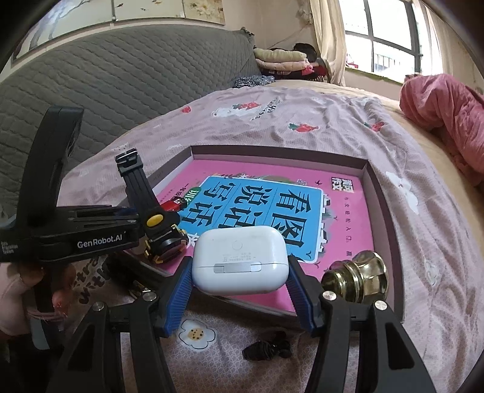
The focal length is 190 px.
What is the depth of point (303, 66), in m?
1.271
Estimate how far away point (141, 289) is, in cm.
15.0
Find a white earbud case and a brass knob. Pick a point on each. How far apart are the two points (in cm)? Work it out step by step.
White earbud case: at (239, 260), depth ≈ 10.3 cm
Brass knob: at (357, 277), depth ≈ 8.7 cm
Offset in the image plane ≈ 6.9 cm
Depth offset = 10.3 − 8.7 = 1.6 cm
Distance = √(offset in the image plane² + depth offset²) = √(6.9² + 1.6²) = 7.1 cm
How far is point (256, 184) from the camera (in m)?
0.249
